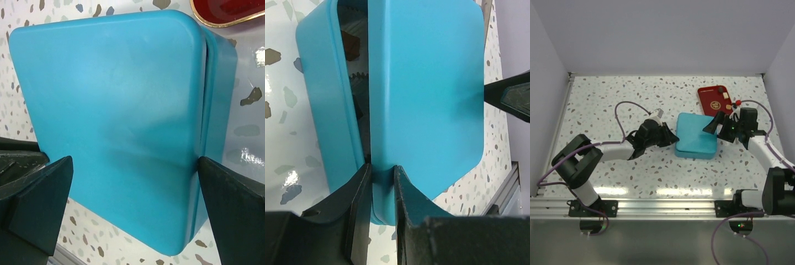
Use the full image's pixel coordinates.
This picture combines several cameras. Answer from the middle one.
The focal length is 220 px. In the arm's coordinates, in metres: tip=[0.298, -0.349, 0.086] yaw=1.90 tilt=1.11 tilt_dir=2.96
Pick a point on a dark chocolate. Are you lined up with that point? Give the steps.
Dark chocolate: pixel (349, 43)
Spot straight below the gripper: (382, 169)
Offset right in the picture ≈ 0.008 m, after correcting for the viewing angle (in raw pixels, the point is left of the landing spot)
Offset up in the picture ≈ 0.111 m
Picture right, in the arm's axes = (cos(yaw), sin(yaw)) = (cos(1.90), sin(1.90)) = (-0.323, 0.946)
Picture up, in the arm's axes = (-sin(yaw), cos(yaw)) = (-0.946, -0.323)
Move = offset right × picture right + offset up × picture up = 0.008 × (-0.323, 0.946) + 0.111 × (-0.946, -0.323) = (-0.108, -0.028) m
Goal = tip + move = (0.298, -0.349) + (-0.108, -0.028) = (0.190, -0.377) m
Length of the move = √((-0.108)² + (-0.028)²) = 0.112 m
Lined up (within 0.02 m)? 0.112 ≥ 0.02, so no
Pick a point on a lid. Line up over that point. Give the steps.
Lid: pixel (424, 94)
Spot straight below the gripper: (382, 169)
Offset right in the picture ≈ 0.031 m
Offset up in the picture ≈ 0.055 m
Picture right, in the arm's axes = (cos(yaw), sin(yaw)) = (cos(1.90), sin(1.90)) = (-0.323, 0.946)
Picture up, in the arm's axes = (-sin(yaw), cos(yaw)) = (-0.946, -0.323)
Move = offset right × picture right + offset up × picture up = 0.031 × (-0.323, 0.946) + 0.055 × (-0.946, -0.323) = (-0.062, 0.012) m
Goal = tip + move = (0.298, -0.349) + (-0.062, 0.012) = (0.236, -0.337) m
Length of the move = √((-0.062)² + 0.012²) = 0.063 m
Lined up already (within 0.02 m)? 0.063 ≥ 0.02, so no
